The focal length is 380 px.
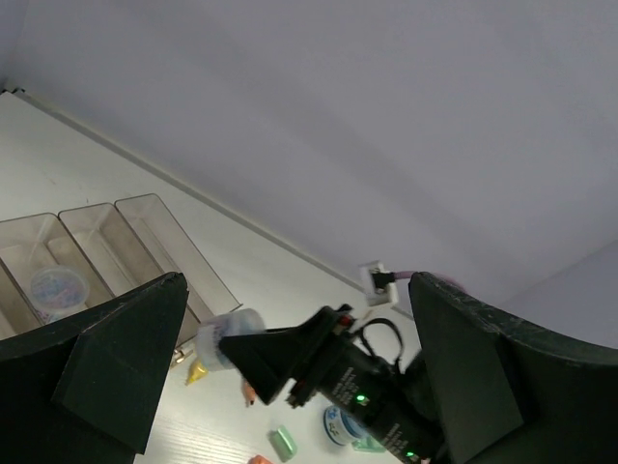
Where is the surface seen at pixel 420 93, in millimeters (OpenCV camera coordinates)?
(188, -248, 648)

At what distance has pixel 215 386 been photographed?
52.9 cm

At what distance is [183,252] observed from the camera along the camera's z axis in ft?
1.937

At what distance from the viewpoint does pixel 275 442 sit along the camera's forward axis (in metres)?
0.536

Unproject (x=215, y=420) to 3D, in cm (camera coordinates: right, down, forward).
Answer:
(-12.7, 24.4, 49.9)

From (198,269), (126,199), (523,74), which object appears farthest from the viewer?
(523,74)

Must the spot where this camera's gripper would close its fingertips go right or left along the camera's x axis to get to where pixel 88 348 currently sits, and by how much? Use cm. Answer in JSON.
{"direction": "left", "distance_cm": 4.5}

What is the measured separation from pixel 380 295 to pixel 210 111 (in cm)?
48.7

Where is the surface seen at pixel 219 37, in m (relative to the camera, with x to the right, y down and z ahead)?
(-0.143, -0.312, 0.585)

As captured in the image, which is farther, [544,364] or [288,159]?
[288,159]

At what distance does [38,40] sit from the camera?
0.584 meters

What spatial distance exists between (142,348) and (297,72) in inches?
23.43

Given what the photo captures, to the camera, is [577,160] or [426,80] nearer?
[426,80]

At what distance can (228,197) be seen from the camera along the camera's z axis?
0.789 m

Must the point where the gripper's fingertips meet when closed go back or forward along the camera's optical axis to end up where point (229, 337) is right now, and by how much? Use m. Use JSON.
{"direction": "forward", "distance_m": 0.205}

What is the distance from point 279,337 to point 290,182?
47.9cm

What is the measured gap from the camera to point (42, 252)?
0.477m

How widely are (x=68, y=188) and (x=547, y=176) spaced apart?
0.872 m

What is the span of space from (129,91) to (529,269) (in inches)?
38.22

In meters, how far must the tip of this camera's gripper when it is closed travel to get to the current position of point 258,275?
0.584

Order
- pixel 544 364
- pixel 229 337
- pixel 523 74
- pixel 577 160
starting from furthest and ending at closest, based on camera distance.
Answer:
pixel 577 160 > pixel 523 74 > pixel 229 337 > pixel 544 364

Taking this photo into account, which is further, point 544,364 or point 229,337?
point 229,337

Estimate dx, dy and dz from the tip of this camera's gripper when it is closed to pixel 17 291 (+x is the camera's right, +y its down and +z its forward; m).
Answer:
(-0.294, 0.039, 0.232)

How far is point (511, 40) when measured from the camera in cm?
59.3

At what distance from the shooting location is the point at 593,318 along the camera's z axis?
2.733 feet

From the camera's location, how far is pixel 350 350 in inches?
12.91
